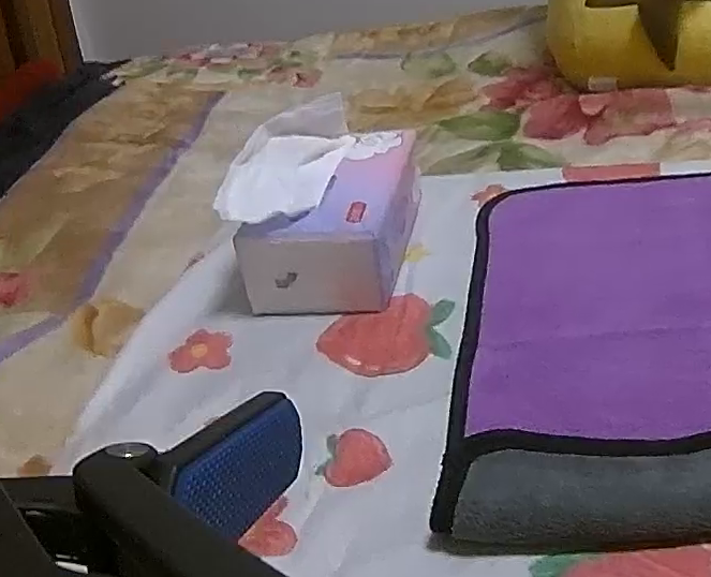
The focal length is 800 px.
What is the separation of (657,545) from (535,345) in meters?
0.15

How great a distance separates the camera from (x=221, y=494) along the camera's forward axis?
0.404ft

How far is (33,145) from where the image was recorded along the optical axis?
2.672ft

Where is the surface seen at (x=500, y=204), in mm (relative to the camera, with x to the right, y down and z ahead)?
(105, -61, 570)

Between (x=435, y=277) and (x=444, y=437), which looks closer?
(x=444, y=437)

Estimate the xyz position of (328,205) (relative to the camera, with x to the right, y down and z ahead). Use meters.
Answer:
(-0.017, -0.050, 0.487)

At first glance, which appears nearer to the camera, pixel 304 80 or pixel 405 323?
pixel 405 323

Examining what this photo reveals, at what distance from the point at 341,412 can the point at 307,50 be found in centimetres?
74.3

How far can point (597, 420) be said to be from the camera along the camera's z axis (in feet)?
1.19

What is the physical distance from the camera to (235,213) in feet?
1.56

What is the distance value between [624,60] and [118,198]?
1.665ft

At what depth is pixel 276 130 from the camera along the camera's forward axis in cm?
54.5

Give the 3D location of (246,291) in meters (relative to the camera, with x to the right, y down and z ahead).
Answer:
(-0.069, 0.002, 0.501)

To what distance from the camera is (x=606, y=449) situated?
1.081 feet

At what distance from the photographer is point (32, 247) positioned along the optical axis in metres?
0.65

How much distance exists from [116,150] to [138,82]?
0.23 m

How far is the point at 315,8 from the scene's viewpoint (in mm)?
1821

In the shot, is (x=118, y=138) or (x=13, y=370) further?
(x=118, y=138)

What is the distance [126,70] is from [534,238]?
2.380ft

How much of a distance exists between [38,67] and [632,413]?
0.87m

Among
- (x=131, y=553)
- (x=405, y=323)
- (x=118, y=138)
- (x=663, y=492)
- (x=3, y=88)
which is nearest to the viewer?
(x=131, y=553)

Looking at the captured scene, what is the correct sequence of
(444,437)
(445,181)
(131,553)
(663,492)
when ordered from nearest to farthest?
(131,553) < (663,492) < (444,437) < (445,181)

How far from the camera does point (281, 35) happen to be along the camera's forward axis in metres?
1.87
